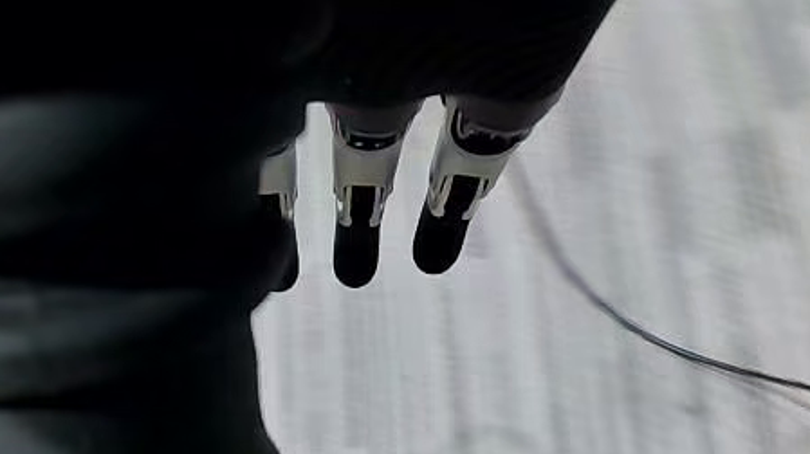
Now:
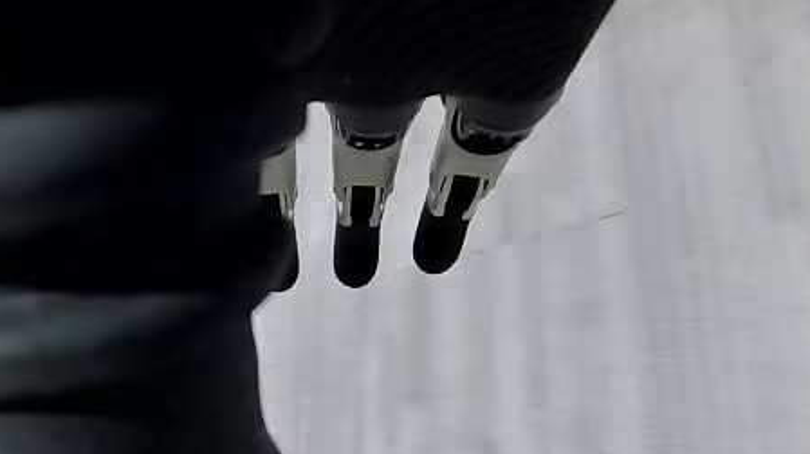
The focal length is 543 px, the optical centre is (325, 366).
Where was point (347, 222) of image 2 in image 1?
on the gripper
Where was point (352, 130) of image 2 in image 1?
on the gripper
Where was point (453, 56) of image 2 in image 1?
on the gripper
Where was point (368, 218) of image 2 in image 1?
on the gripper
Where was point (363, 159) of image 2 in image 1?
on the gripper
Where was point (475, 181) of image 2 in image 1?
on the gripper
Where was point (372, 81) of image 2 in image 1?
on the gripper
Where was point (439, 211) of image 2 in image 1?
on the gripper
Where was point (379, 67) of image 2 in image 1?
on the gripper
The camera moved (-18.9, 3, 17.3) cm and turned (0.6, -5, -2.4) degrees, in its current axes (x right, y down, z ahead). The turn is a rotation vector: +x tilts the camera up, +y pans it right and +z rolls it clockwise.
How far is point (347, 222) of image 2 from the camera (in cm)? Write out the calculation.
In image 1: it moves with the camera, so can't triangulate
Depth by eye ≈ 17.3 cm
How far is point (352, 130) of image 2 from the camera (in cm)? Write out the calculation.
In image 1: it moves with the camera, so can't triangulate
Depth by eye ≈ 11.2 cm
